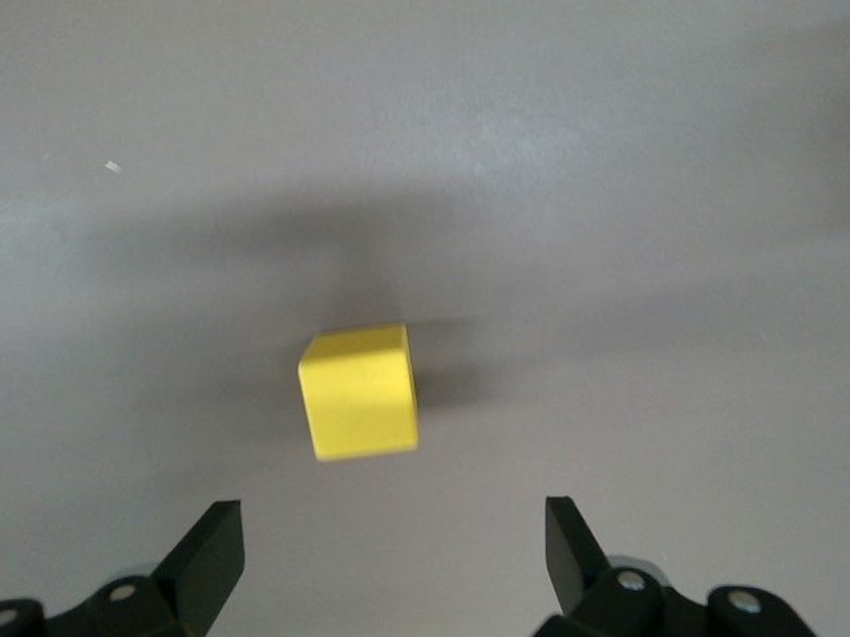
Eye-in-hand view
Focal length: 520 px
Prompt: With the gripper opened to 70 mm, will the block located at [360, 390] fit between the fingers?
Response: Yep

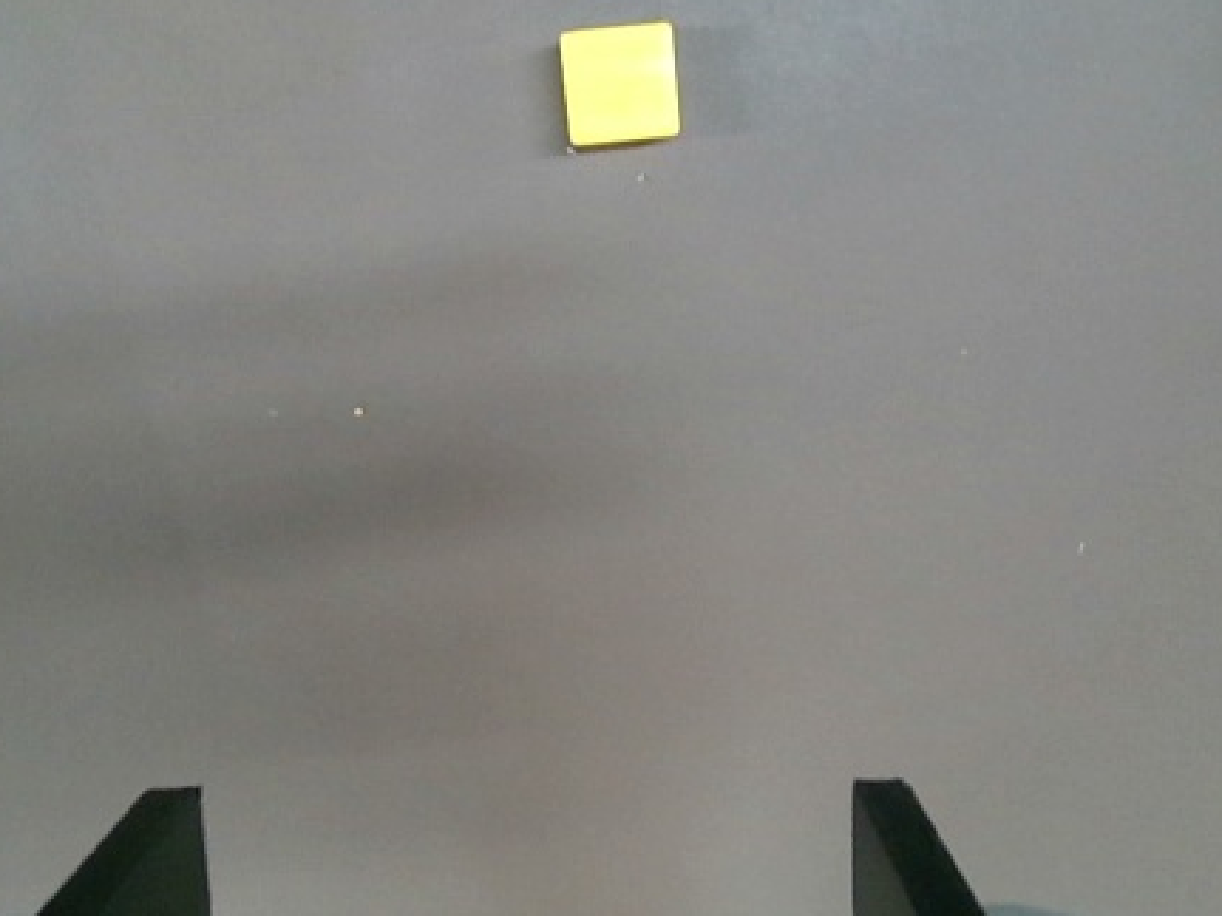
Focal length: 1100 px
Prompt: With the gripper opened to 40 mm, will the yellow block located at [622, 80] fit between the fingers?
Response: Nope

